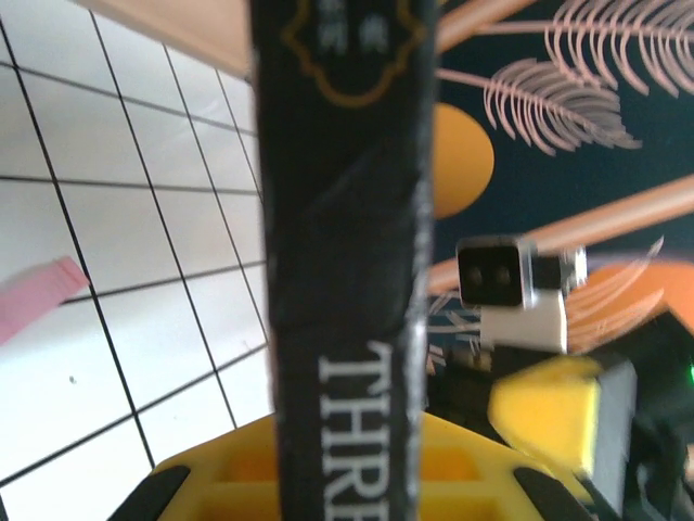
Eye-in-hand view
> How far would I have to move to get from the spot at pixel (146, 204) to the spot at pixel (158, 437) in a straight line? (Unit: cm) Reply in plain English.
That's roughly 22.0 cm.
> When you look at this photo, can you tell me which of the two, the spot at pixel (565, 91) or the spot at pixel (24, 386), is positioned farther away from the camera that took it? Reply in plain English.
That would be the spot at pixel (565, 91).
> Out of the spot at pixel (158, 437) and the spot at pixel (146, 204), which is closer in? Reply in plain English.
The spot at pixel (158, 437) is nearer the lens.
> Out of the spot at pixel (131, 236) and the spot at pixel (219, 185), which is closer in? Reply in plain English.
The spot at pixel (131, 236) is the nearer one.
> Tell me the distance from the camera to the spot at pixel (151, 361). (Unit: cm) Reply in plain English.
I'd say 37.2 cm.
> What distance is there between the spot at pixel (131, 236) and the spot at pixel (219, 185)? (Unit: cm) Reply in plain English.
Just about 16.9 cm.
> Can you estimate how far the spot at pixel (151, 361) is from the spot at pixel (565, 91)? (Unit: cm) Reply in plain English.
Looks like 62.3 cm.
